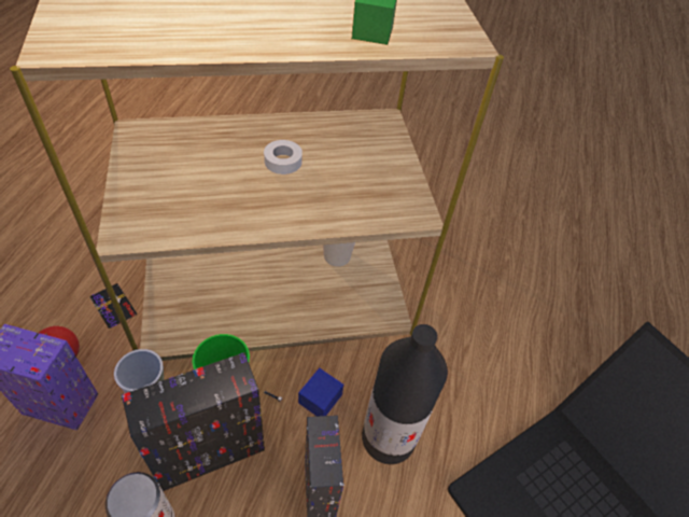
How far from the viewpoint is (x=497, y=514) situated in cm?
81.0

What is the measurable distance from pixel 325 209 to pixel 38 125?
379 mm

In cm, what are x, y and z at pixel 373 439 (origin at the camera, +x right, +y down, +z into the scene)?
(4.2, 27.0, 81.9)

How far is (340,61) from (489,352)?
0.634 metres

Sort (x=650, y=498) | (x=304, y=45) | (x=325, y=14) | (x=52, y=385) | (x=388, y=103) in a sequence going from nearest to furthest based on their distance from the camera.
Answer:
(x=304, y=45), (x=325, y=14), (x=52, y=385), (x=650, y=498), (x=388, y=103)

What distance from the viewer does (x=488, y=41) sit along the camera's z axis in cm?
60.4

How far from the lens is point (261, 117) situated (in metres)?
0.925

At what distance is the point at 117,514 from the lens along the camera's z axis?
2.203 ft

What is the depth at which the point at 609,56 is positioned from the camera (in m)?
1.714

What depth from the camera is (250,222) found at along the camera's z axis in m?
0.773

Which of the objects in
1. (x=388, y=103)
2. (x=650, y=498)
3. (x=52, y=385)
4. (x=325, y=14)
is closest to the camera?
(x=325, y=14)

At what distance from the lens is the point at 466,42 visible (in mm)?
599

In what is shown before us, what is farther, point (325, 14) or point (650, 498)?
point (650, 498)

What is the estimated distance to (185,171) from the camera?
32.62 inches

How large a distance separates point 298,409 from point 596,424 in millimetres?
476

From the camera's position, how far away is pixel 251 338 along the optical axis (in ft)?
3.165

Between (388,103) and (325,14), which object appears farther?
(388,103)

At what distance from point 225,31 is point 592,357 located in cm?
83.6

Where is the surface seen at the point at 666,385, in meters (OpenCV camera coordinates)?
(0.464, 0.182, 0.792)

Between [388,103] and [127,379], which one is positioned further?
[388,103]

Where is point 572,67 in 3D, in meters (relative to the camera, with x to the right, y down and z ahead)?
(0.685, -0.575, 1.656)

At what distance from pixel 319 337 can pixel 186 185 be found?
1.155ft

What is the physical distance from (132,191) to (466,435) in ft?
2.108
